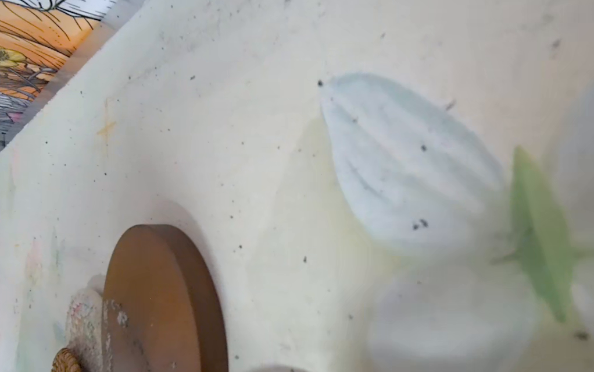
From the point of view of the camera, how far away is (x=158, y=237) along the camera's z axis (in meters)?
0.17

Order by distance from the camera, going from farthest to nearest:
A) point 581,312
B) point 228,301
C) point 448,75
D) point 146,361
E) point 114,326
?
1. point 114,326
2. point 146,361
3. point 228,301
4. point 448,75
5. point 581,312

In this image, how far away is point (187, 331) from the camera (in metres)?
0.15

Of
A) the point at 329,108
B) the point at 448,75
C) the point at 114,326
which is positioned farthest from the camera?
the point at 114,326

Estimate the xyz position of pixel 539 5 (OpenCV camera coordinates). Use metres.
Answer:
(0.047, -0.032, 0.075)

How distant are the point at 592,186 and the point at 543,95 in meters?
0.02

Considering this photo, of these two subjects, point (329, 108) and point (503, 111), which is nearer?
point (503, 111)

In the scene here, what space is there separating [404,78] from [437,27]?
0.041 feet

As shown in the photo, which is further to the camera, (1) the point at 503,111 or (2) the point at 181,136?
(2) the point at 181,136

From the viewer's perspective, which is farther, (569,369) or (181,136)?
(181,136)

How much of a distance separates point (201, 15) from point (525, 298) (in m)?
0.16

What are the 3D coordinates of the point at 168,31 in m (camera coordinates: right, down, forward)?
(-0.060, -0.067, 0.198)

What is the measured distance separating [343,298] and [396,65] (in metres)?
0.06

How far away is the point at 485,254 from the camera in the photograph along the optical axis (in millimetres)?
79

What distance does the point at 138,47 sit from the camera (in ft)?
0.74

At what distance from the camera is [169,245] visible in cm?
16.3

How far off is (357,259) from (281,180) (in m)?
0.04

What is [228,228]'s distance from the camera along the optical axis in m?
0.15

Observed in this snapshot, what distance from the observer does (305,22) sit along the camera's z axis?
12.6cm

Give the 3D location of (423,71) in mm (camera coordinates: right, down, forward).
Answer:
(30, -25, 93)

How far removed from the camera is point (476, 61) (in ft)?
0.28

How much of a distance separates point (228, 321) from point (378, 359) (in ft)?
0.23

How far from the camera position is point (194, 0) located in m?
0.18
